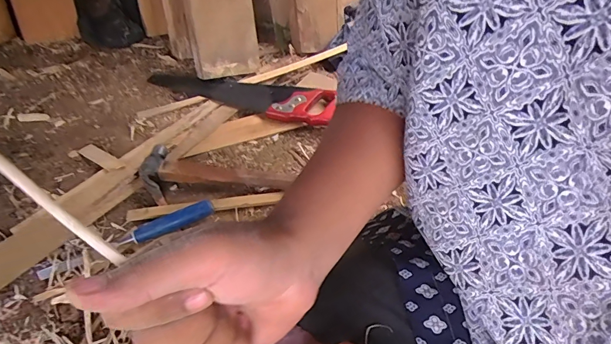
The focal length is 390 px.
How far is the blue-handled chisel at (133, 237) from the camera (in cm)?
51.7
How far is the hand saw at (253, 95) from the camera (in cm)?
73.7
